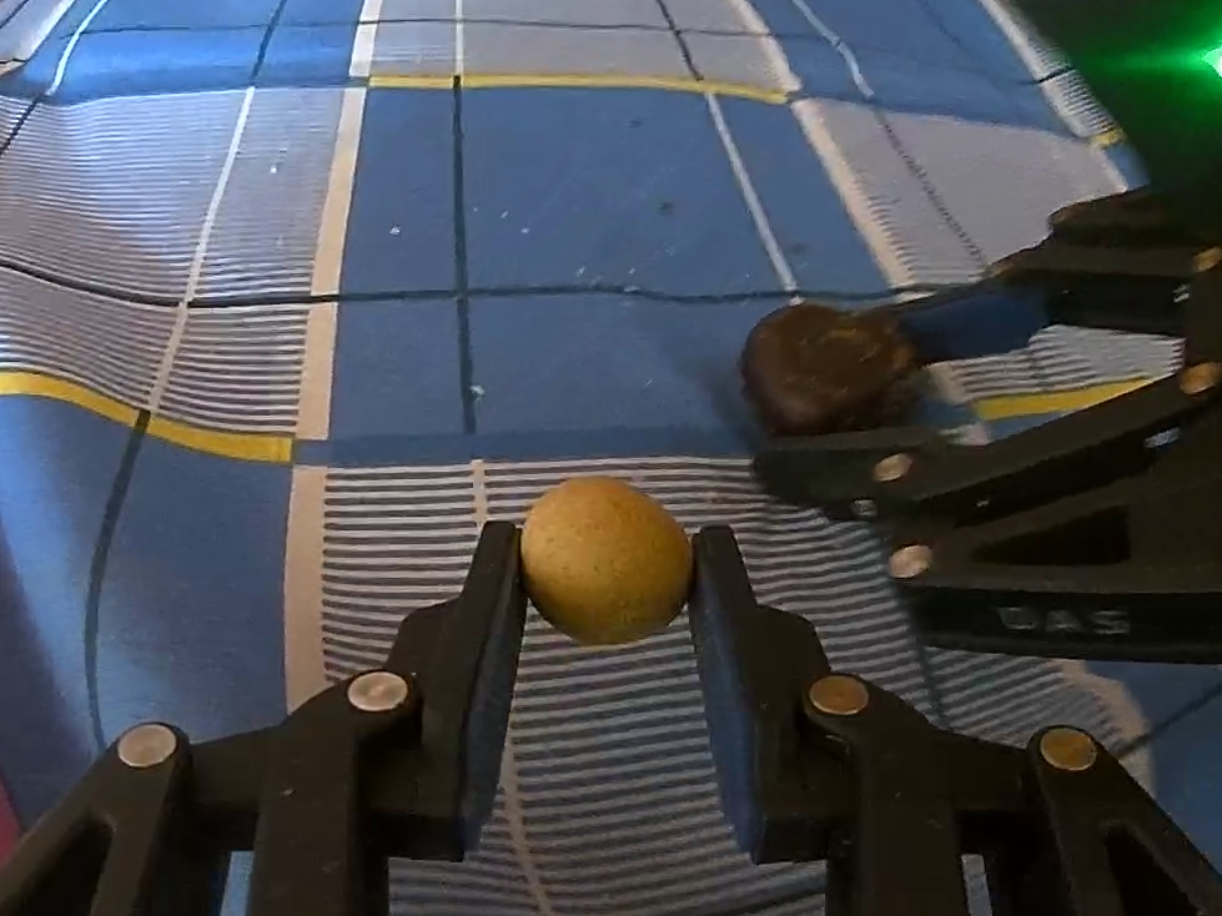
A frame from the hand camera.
Of the blue checked cloth at (335, 232) and the small round yellow fruit at (606, 558), the one with the larger depth is the blue checked cloth.
